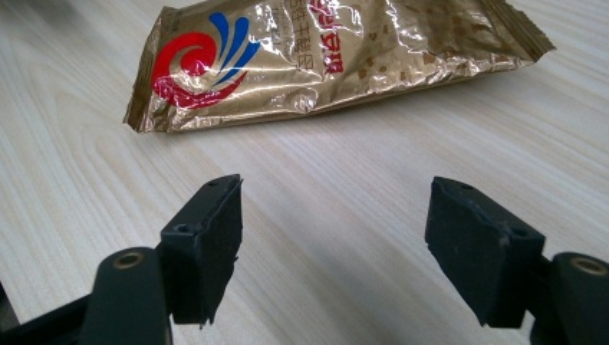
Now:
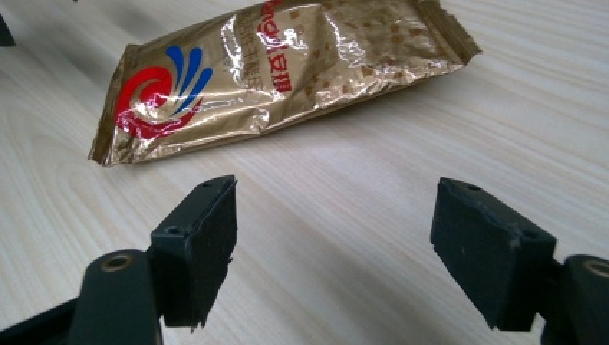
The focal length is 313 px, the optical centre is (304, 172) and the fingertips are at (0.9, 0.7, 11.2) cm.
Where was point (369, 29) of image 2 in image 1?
[432, 16]
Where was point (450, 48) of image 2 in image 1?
[517, 44]
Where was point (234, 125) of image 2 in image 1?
[279, 103]
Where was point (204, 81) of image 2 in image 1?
[250, 53]
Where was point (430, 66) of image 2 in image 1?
[496, 60]
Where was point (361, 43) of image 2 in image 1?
[423, 29]
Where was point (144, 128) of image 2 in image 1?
[182, 97]
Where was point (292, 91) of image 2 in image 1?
[343, 73]
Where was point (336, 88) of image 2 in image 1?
[394, 74]
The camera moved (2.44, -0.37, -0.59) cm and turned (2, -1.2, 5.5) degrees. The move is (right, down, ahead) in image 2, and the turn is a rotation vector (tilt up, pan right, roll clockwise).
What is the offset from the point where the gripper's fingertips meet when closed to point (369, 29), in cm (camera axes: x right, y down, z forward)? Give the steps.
In image 1: (432, 16)
Lens distortion: small
With the camera's turn undone = (432, 16) rotated by (-2, 1.2, -5.5) degrees = (422, 17)
Shift in x = 422 - 369 = 53 px
Pixels from centre = 422 - 304 = 118 px
Depth = (focal length × move right - pixels from centre × move ahead) / shift = (313 × 2.44 - 118 × (-0.59)) / 53 = (763.72 - (-69.62)) / 53 = 833.34 / 53 = 15.7 cm
Right of the camera = (x - centre x) × depth / focal length = (369 - 304) × 15.7 / 313 = 3.3 cm
Down from the camera = (y - centre y) × depth / focal length = (29 - 172) × 15.7 / 313 = -7.2 cm
Offset = (right, down, depth) - fingertips = (3.3, -7.2, 15.7) - (0.9, 0.7, 11.2) = (2.4, -7.9, 4.5) cm
Would closing now pinch that exact spot? no
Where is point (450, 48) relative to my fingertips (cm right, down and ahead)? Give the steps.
In image 1: (517, 44)
Lens distortion: small
With the camera's turn undone = (517, 44) rotated by (-2, 1.2, -5.5) degrees = (511, 35)
Shift in x = 511 - 450 = 61 px
Pixels from centre = 511 - 304 = 207 px
Depth = (focal length × move right - pixels from centre × move ahead) / shift = (313 × 2.44 - 207 × (-0.59)) / 61 = (763.72 - (-122.13)) / 61 = 885.85 / 61 = 14.5 cm
Right of the camera = (x - centre x) × depth / focal length = (450 - 304) × 14.5 / 313 = 6.8 cm
Down from the camera = (y - centre y) × depth / focal length = (48 - 172) × 14.5 / 313 = -5.7 cm
Offset = (right, down, depth) - fingertips = (6.8, -5.7, 14.5) - (0.9, 0.7, 11.2) = (5.9, -6.4, 3.3) cm
Would closing now pinch that exact spot? no
